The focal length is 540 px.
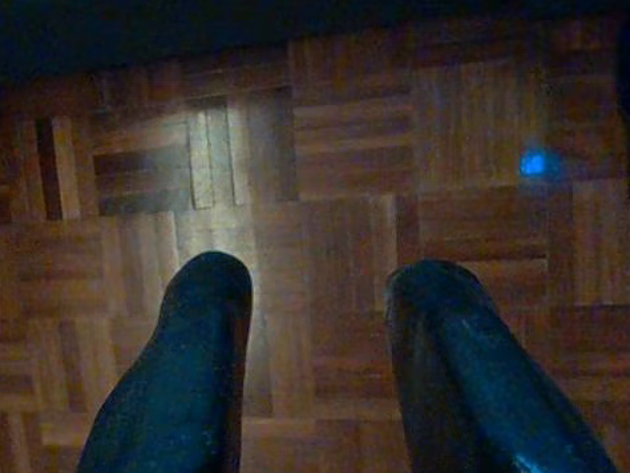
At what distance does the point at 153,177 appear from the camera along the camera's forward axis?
0.644m

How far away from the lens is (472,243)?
0.600 meters

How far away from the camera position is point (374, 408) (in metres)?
0.633

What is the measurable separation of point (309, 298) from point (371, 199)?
135 mm

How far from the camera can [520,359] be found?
0.068 meters

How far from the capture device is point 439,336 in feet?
0.245

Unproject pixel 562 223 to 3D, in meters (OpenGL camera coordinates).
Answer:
(0.263, 0.012, -0.588)

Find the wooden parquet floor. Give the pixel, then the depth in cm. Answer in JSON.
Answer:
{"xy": [382, 134], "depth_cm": 60.8}

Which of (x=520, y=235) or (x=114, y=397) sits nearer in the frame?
(x=114, y=397)

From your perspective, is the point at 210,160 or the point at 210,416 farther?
the point at 210,160

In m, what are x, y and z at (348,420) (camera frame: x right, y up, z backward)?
(0.040, -0.222, -0.638)

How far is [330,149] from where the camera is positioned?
616mm

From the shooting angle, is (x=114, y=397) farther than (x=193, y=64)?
No

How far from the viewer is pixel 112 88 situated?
2.101ft

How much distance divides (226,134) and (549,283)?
395 mm

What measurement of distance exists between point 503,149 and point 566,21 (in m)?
0.140

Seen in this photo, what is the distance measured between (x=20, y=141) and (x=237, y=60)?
0.304 meters

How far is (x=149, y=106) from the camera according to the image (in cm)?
63.5
